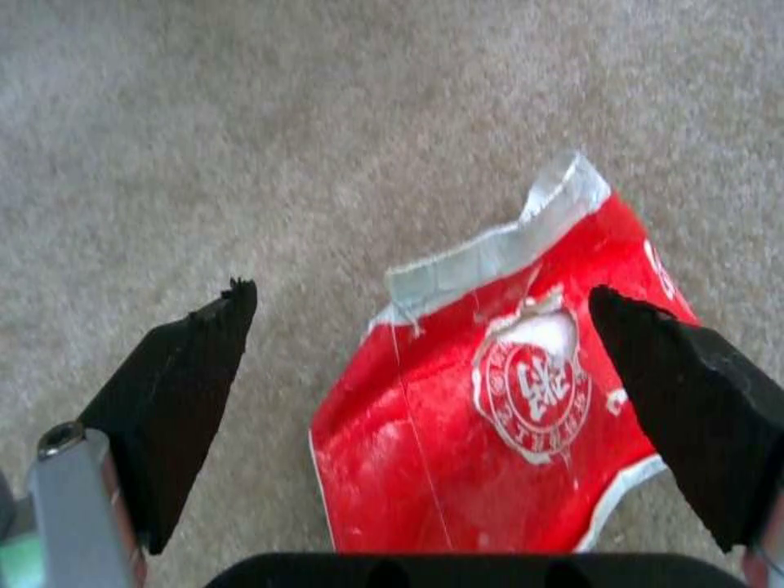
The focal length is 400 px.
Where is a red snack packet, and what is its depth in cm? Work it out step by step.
Location: (474, 429)
Endpoints: (328, 517), (673, 285)
Size in the image = sqrt((673 - 328)**2 + (517 - 285)**2) = 416 px
Real size ~ 14.4 cm
Depth = focal length * real size / size in the image = 400 * 14.4 / 416 = 13.8 cm
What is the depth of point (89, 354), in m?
0.175
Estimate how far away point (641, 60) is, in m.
0.238
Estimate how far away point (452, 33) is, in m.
0.248
